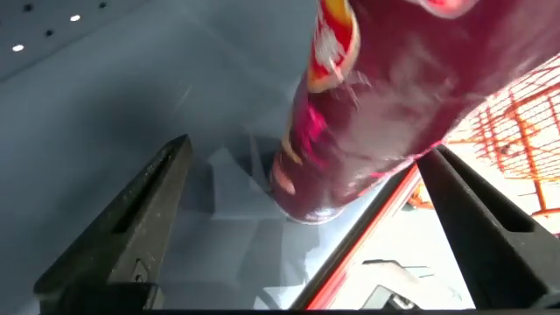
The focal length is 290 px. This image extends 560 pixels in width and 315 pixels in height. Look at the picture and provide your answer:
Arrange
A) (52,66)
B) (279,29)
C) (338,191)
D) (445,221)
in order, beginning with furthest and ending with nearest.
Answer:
1. (279,29)
2. (52,66)
3. (338,191)
4. (445,221)

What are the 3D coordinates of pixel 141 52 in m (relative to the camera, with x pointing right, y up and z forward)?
(-0.106, 0.085, 0.228)

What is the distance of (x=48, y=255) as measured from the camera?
17.1 cm

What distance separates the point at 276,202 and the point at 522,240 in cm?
13.6

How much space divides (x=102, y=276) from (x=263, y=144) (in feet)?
0.52

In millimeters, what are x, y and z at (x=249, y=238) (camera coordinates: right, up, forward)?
(-17, -50, 189)

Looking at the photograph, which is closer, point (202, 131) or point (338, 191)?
point (338, 191)

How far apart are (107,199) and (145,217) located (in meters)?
0.13

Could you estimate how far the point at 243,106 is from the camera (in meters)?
0.23

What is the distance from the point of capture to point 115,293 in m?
0.06

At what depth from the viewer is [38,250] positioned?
17.1 centimetres

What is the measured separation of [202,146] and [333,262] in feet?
0.40

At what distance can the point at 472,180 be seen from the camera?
95 mm

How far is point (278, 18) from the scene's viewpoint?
10.39 inches

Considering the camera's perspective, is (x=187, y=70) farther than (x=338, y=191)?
Yes

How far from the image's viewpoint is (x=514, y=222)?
0.08 meters

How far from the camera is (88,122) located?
203 millimetres
